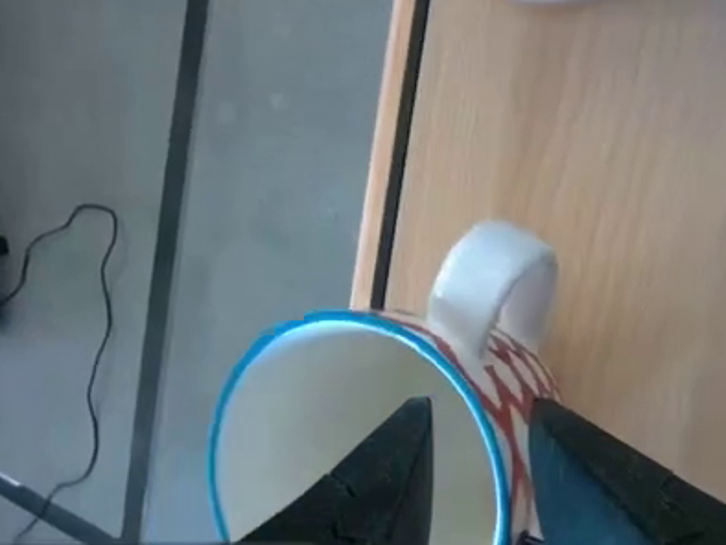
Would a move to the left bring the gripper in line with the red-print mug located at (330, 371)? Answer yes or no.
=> yes
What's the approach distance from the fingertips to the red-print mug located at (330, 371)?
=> approximately 2.0 centimetres
